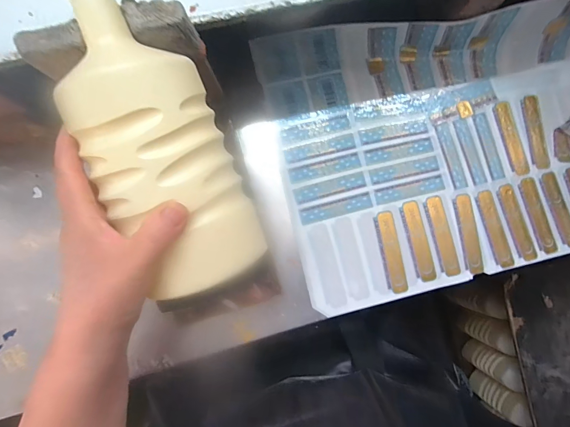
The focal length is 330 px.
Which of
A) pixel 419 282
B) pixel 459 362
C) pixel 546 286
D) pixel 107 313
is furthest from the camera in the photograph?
pixel 459 362

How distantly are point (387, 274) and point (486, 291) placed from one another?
602 millimetres

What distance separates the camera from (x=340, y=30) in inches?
14.78

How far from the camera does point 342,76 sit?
391 mm

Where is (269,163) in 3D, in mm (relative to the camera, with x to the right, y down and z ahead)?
(-17, -57, 381)

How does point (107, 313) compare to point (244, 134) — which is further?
point (244, 134)

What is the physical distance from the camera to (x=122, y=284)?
234 millimetres

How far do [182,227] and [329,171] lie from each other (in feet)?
0.650

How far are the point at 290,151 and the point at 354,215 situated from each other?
0.106m

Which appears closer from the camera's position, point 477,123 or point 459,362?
point 477,123

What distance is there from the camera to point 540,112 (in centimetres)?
38.2

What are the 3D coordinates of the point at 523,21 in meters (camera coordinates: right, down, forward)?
(0.266, -0.215, 0.342)

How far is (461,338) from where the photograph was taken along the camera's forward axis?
0.890 m

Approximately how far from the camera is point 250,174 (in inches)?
14.95

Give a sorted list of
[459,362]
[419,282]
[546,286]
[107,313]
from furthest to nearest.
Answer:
[459,362], [546,286], [419,282], [107,313]

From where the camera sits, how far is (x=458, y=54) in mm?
385

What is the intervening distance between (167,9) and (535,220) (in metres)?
0.435

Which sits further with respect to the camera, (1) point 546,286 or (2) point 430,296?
(2) point 430,296

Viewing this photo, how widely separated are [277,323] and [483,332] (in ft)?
2.125

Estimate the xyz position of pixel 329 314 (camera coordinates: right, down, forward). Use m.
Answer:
(0.052, 0.114, 0.367)

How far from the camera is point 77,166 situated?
261mm

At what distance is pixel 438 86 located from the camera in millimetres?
389

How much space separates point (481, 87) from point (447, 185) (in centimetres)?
13.4
